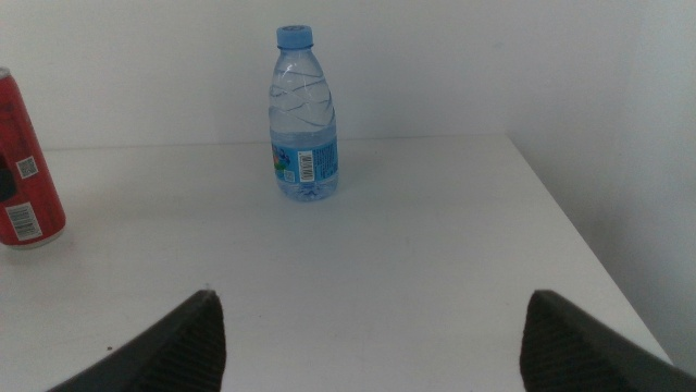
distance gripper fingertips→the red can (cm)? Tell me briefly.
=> The red can is located 42.0 centimetres from the end effector's fingertips.
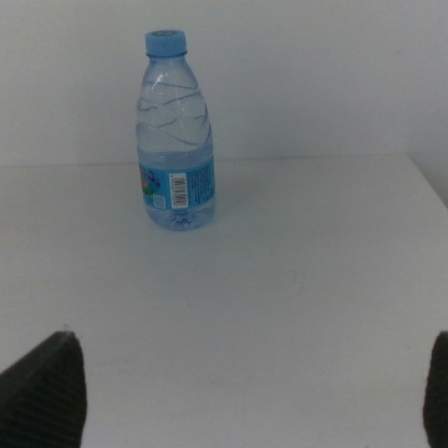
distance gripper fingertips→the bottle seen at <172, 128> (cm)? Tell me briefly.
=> The bottle seen at <172, 128> is located 36.4 centimetres from the end effector's fingertips.
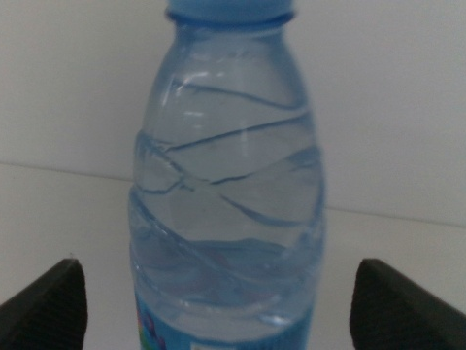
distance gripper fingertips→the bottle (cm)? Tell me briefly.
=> The bottle is located 18.8 centimetres from the end effector's fingertips.
